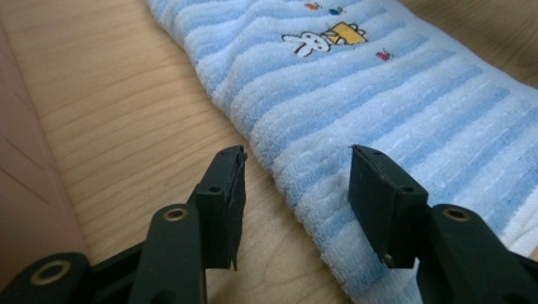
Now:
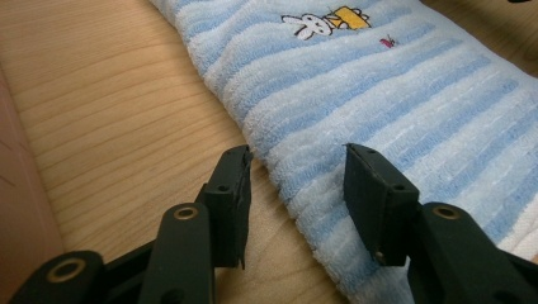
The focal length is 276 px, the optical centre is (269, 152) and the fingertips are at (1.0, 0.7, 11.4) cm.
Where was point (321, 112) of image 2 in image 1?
[322, 121]
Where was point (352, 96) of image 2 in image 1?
[350, 109]
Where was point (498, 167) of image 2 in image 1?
[489, 173]
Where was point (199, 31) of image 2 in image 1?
[207, 53]
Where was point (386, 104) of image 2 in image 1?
[382, 116]
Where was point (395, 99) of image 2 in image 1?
[390, 111]
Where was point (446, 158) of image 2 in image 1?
[439, 166]
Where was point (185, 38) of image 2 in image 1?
[194, 60]
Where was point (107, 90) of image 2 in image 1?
[123, 110]
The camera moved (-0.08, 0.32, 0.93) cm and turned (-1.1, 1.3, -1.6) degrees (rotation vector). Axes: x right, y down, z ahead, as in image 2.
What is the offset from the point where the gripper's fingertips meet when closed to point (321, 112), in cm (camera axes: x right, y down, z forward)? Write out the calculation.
In image 1: (322, 121)
Lens distortion: small
Corrected for the turn = (322, 121) rotated by (1.1, -1.3, 1.6) degrees = (317, 117)
Disparity in y = 117 - 112 = 5 px, too small to triangulate
Estimated depth ≈ 11.1 cm
Right of the camera = (x - centre x) * depth / focal length = (321 - 269) * 11.1 / 276 = 2.1 cm
Down from the camera = (y - centre y) * depth / focal length = (112 - 152) * 11.1 / 276 = -1.6 cm
Offset = (right, down, depth) - fingertips = (2.1, -1.6, 11.1) - (1.0, 0.7, 11.4) = (1.1, -2.3, -0.3) cm
Between the fingers? no
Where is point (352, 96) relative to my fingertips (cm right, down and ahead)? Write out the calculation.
In image 1: (350, 109)
Lens distortion: small
Corrected for the turn = (350, 109) rotated by (1.1, -1.3, 1.6) degrees = (345, 106)
Disparity in y = 106 - 96 = 10 px
Pixels from centre = 106 - 152 = -46 px
Depth = (focal length * move down - pixels from centre * move ahead) / disparity = (276 * 0.32 - (-46) * 0.93) / 10 = (88.32 - (-42.78)) / 10 = 131.1 / 10 = 13.1 cm
Right of the camera = (x - centre x) * depth / focal length = (352 - 269) * 13.1 / 276 = 3.9 cm
Down from the camera = (y - centre y) * depth / focal length = (96 - 152) * 13.1 / 276 = -2.7 cm
Offset = (right, down, depth) - fingertips = (3.9, -2.7, 13.1) - (1.0, 0.7, 11.4) = (2.9, -3.4, 1.7) cm
Between the fingers? no
